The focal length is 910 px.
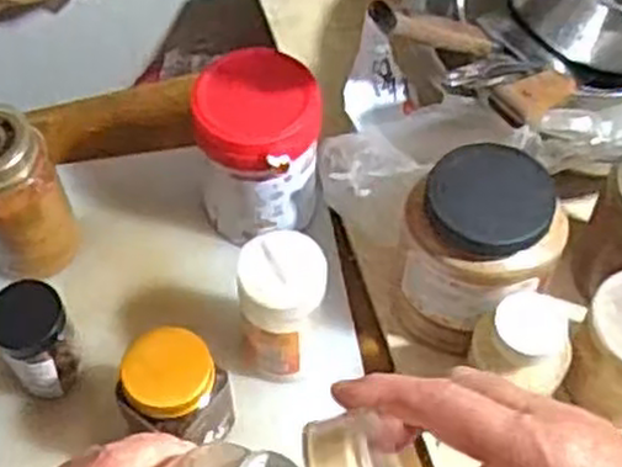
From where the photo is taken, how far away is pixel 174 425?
616 millimetres

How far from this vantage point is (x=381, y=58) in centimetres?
76.3

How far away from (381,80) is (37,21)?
513 mm

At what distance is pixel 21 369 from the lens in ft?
2.197

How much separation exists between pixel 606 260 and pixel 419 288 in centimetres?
15.0

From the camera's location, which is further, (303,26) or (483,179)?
(303,26)

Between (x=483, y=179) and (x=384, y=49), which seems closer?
(x=483, y=179)

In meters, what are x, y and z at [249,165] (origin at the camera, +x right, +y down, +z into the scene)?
(-0.047, -0.051, 0.688)

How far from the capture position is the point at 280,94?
0.698 m

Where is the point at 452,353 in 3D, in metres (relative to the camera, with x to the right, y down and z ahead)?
(0.108, 0.092, 0.713)

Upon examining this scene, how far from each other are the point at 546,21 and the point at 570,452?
540 millimetres

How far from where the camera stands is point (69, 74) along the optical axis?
112.3 centimetres

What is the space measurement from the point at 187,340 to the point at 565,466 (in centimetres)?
35.8

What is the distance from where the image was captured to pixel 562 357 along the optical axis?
2.103 ft

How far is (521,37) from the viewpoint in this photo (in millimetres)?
798

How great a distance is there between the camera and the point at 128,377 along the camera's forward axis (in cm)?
61.4

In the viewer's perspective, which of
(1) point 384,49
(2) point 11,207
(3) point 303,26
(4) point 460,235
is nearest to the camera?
(4) point 460,235

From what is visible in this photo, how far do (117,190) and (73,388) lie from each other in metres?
0.190

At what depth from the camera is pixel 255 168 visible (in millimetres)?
687

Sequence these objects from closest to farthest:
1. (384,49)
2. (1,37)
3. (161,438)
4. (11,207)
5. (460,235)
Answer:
(161,438) < (460,235) < (11,207) < (384,49) < (1,37)

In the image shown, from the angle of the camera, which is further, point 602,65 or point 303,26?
point 303,26

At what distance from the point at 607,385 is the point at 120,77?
72.1 centimetres

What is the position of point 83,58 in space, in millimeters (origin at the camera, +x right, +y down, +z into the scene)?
(-283, -218, 1114)
